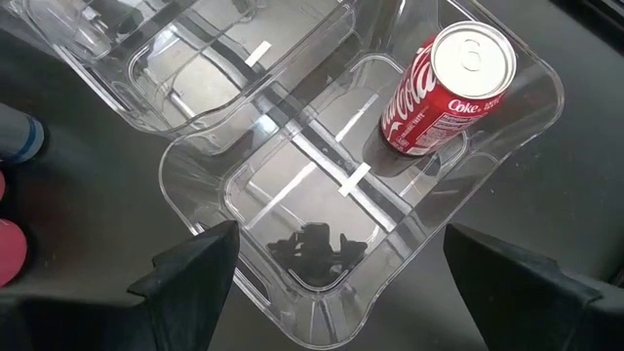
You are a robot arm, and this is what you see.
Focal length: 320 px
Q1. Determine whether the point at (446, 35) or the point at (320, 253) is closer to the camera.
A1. The point at (446, 35), I think.

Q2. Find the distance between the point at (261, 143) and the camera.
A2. Somewhere near 32cm.

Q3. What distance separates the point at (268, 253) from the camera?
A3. The point at (268, 253) sits about 30cm away.

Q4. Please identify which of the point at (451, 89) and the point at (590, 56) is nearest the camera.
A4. The closer one is the point at (451, 89).

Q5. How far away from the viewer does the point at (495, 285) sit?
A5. Maybe 8cm.

